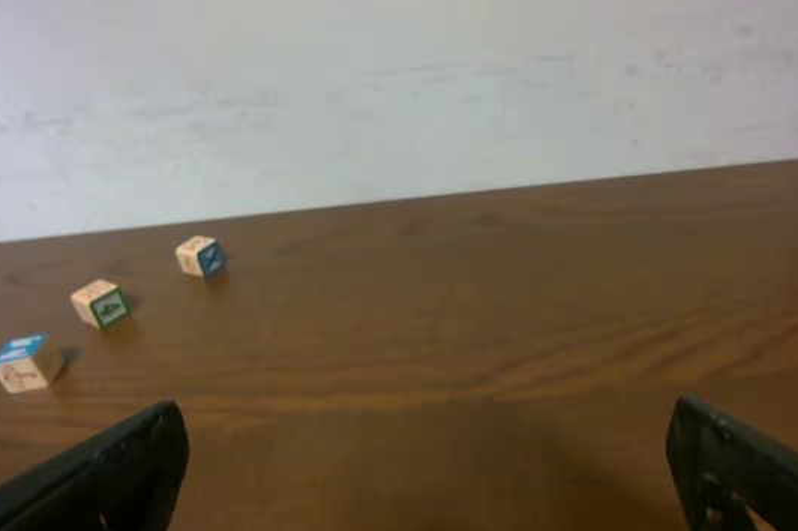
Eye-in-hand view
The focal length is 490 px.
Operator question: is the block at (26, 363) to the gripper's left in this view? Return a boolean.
true

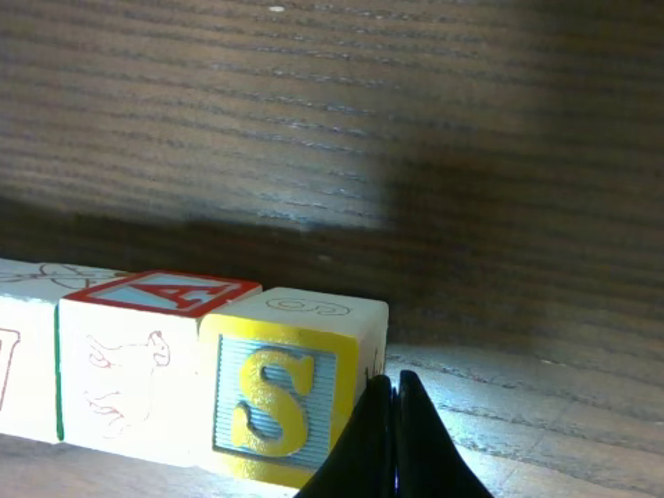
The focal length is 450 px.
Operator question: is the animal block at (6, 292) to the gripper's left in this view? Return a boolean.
true

